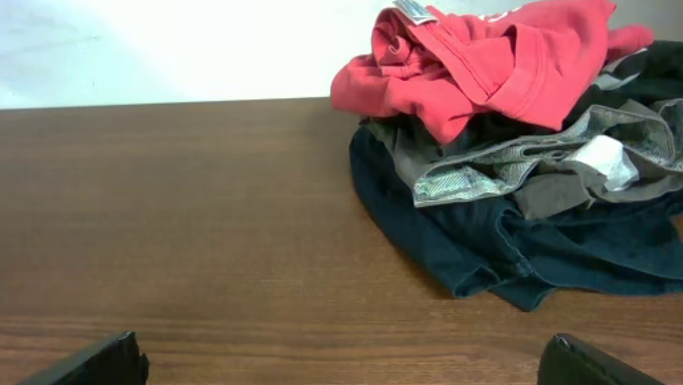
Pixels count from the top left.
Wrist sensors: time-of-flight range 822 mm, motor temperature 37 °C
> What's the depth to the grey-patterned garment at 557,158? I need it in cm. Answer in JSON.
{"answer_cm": 29.6}
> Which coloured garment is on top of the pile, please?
The red or pinkish-red one
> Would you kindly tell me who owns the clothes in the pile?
I'm sorry, but the photo can't tell me who owns them.
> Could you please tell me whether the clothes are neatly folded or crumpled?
Crumpled in a heap
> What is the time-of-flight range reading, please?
822 mm
